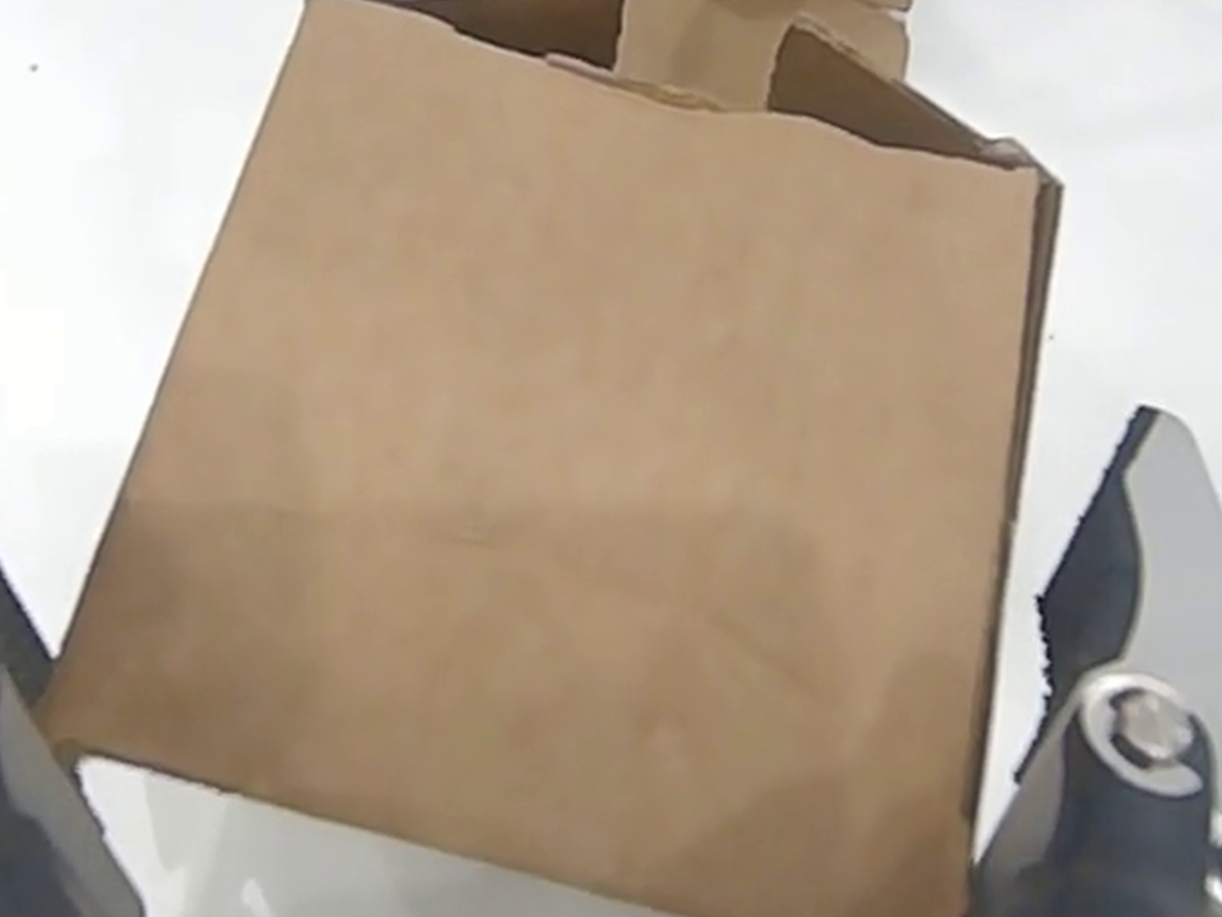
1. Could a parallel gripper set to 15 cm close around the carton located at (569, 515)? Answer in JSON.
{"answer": true}
